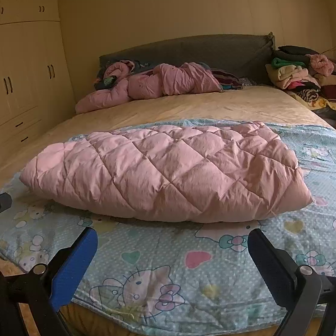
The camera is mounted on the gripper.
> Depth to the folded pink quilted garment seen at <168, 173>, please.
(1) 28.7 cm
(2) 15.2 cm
(1)
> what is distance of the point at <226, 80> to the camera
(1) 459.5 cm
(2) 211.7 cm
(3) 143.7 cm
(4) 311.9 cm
(3)
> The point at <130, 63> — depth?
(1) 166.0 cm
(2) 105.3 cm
(1)
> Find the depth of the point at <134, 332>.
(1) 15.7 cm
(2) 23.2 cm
(1)
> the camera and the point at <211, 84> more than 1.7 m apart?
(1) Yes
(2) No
(2)
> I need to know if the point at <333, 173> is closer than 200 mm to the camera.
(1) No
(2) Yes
(1)
